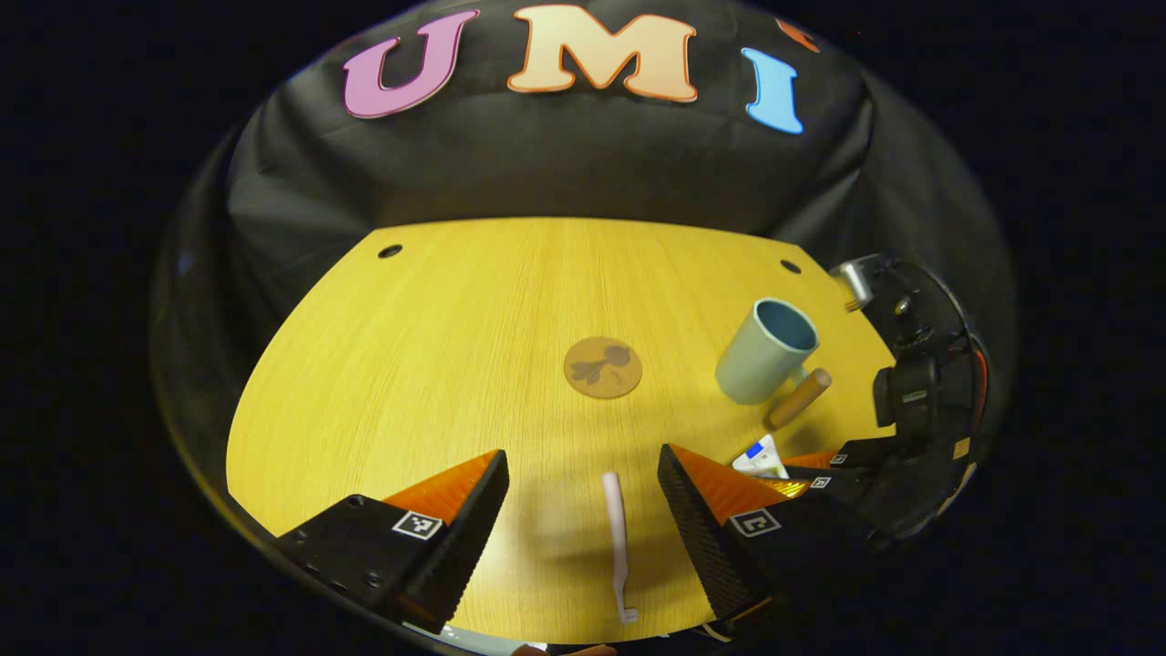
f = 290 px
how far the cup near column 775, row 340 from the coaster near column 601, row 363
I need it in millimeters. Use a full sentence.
The real-world distance between the cup near column 775, row 340 and the coaster near column 601, row 363 is approximately 168 mm.
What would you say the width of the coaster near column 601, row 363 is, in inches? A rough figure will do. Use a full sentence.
A gripper closing on the coaster near column 601, row 363 needs an opening of about 3 in.
